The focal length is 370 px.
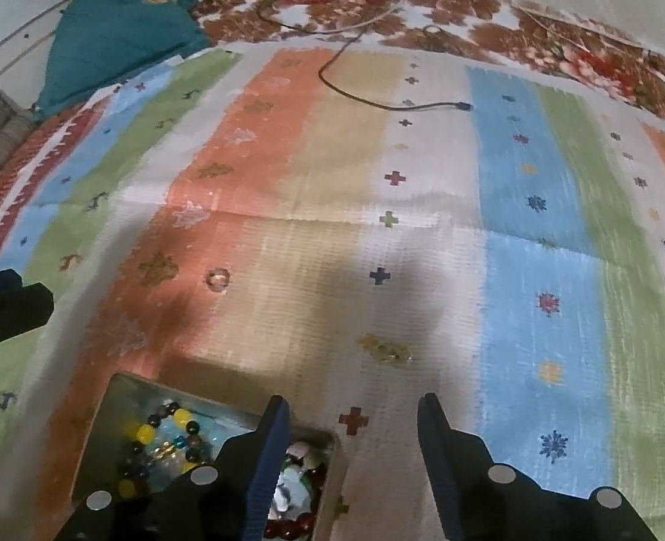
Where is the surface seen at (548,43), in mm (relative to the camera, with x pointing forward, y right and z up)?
(569, 434, 502)

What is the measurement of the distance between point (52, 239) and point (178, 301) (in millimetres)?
235

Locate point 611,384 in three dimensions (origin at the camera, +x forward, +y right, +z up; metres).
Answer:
(0.215, 0.217, -0.082)

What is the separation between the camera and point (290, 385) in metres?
0.240

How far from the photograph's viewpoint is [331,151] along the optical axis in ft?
1.251

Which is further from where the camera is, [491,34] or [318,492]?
[491,34]

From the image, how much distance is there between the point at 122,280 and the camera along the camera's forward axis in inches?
11.73

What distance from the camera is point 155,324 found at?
0.270 meters

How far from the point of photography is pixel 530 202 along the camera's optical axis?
0.322m

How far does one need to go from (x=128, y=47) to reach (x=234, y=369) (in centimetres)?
76.2

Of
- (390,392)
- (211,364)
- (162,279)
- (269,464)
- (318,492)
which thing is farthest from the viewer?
(162,279)

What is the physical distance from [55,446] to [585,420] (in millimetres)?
408

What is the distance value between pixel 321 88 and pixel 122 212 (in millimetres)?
302

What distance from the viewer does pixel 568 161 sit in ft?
1.207

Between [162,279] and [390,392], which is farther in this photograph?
[162,279]

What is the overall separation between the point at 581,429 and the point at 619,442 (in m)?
0.040

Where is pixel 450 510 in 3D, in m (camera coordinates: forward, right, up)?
(0.068, 0.027, -0.055)

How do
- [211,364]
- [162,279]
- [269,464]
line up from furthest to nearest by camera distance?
[162,279], [211,364], [269,464]

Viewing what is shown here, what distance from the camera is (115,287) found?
0.294 metres

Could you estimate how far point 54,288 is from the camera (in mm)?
306

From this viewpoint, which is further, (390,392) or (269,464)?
(390,392)

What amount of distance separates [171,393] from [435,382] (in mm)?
167

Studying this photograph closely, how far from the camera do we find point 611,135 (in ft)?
1.363
